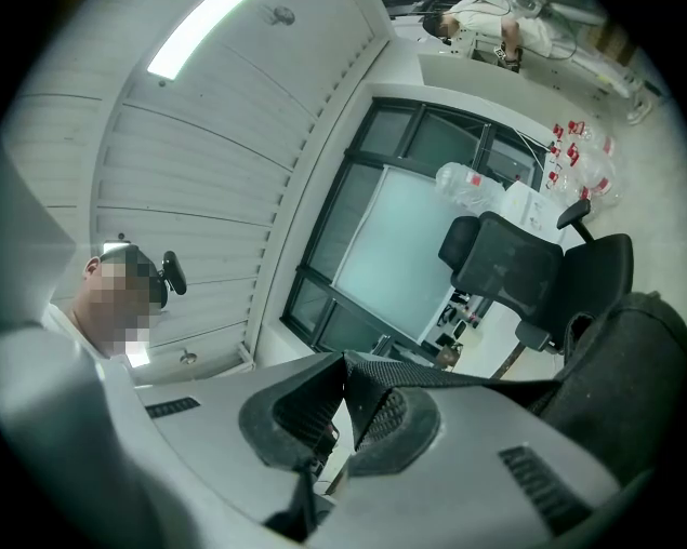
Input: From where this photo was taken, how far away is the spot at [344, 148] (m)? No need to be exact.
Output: Approximately 1.8 m.
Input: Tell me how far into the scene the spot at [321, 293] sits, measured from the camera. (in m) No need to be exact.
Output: I'd estimate 2.3 m.
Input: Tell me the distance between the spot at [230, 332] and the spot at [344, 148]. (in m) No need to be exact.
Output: 3.0 m or so.
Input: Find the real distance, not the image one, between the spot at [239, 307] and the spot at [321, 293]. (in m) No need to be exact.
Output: It's about 1.2 m.
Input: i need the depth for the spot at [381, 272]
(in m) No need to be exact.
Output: The spot at [381, 272] sits about 1.8 m away.
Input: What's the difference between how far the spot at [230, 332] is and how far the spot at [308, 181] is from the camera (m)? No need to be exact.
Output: 0.3 m more distance.
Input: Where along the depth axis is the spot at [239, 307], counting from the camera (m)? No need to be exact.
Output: Depth: 2.1 m.
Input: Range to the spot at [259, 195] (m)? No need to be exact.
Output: The camera is 1.6 m from the spot at [259, 195].
